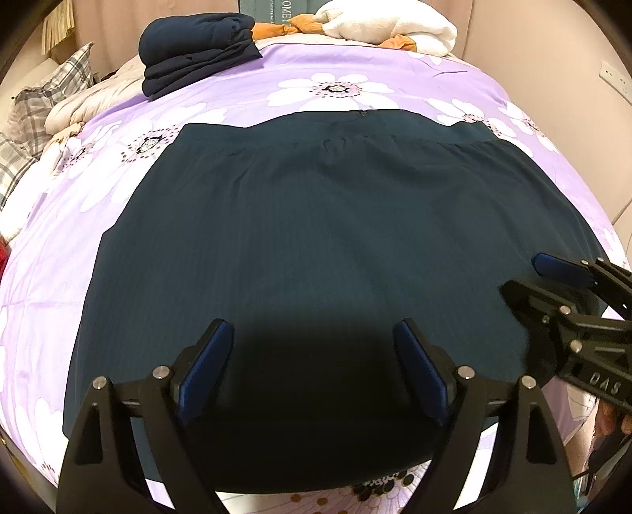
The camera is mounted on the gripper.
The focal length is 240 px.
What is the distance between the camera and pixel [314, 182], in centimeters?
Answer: About 18.4 cm.
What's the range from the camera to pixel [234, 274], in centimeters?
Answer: About 13.7 cm.
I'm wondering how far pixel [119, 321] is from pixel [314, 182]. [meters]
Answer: About 0.171 m.
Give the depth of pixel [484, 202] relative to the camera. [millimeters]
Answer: About 171 mm.
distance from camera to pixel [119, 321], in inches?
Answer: About 4.2 in.
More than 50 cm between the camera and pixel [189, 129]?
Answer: Nope.
